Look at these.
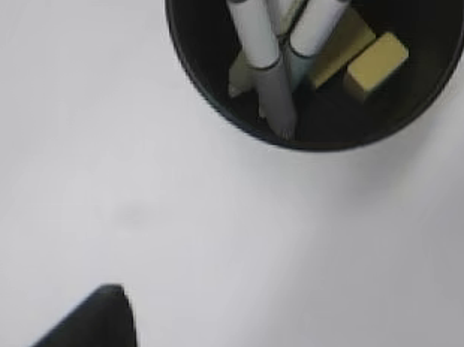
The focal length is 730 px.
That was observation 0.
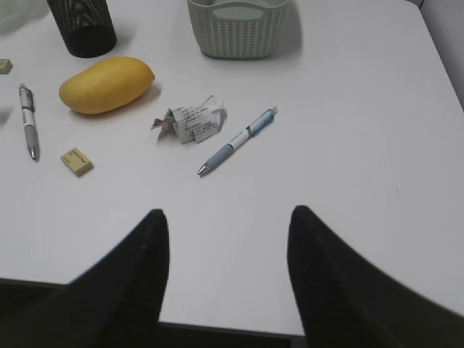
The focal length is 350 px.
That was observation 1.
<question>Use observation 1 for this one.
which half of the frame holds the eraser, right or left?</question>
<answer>Left</answer>
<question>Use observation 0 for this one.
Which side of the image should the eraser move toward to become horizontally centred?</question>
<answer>Left</answer>
